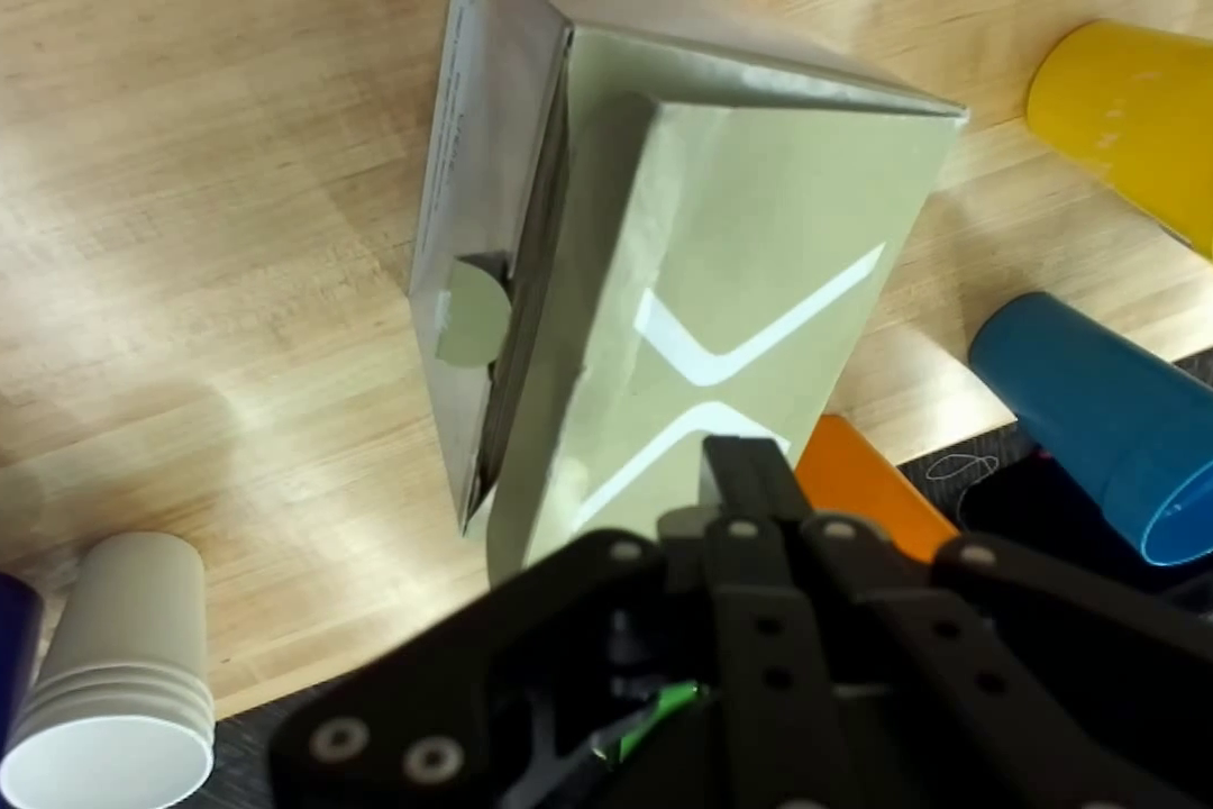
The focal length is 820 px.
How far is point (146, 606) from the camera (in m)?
0.380
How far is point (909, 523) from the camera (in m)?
0.434
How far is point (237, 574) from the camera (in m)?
0.450
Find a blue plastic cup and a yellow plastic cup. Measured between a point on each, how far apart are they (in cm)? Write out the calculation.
Blue plastic cup: pixel (1124, 423), depth ≈ 41.5 cm
Yellow plastic cup: pixel (1159, 139), depth ≈ 33.7 cm
Offset in the image plane ≈ 12.3 cm
Depth offset = 41.5 − 33.7 = 7.8 cm
Straight-line distance = √(offset in the image plane² + depth offset²) = √(12.3² + 7.8²) = 14.6 cm
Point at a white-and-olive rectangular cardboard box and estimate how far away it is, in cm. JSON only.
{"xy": [754, 225], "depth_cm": 19.7}
